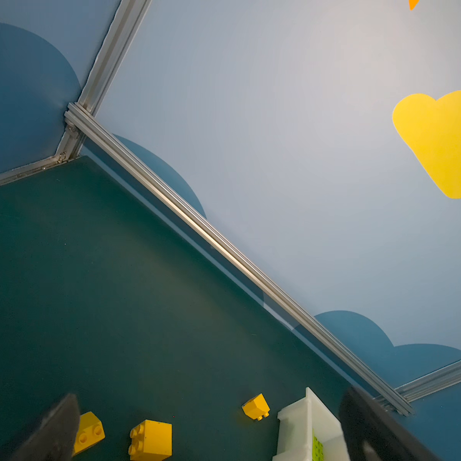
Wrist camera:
The lateral move that lines the hand up with the yellow lego near [151, 433] is 6.1 cm left.
To line up on the yellow lego near [151, 433], the camera view shows the gripper should go down.
